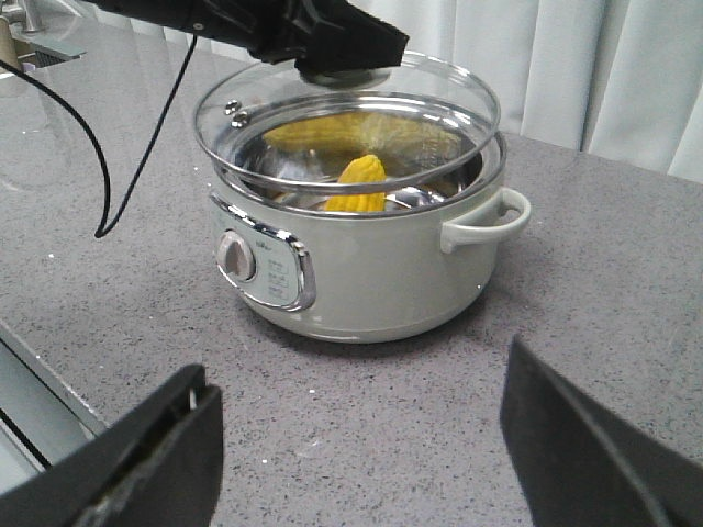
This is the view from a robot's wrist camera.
(1) lateral delta fingertips to the corn located at (365, 169)
I need it in cm.
Solution: right by 0.9 cm
(2) lateral delta fingertips to the round knob located at (235, 257)
[A] right by 8.9 cm [B] left by 8.9 cm
Solution: B
(3) lateral delta fingertips to the pot located at (379, 275)
I need it in cm.
Solution: right by 1.7 cm
(4) Along the gripper's forward direction, how far do the fingertips have left to the corn located at (365, 169)?
[A] 9.0 cm [B] 69.2 cm [C] 35.1 cm [D] 17.8 cm
Solution: C
(5) Would the hand remain short of the round knob located at (235, 257) following a 50 cm forward move along its axis?
[A] Yes [B] No
Solution: B
(6) For this image, determine the depth of the pot located at (379, 275).
[A] 68.2 cm [B] 37.4 cm
Solution: B
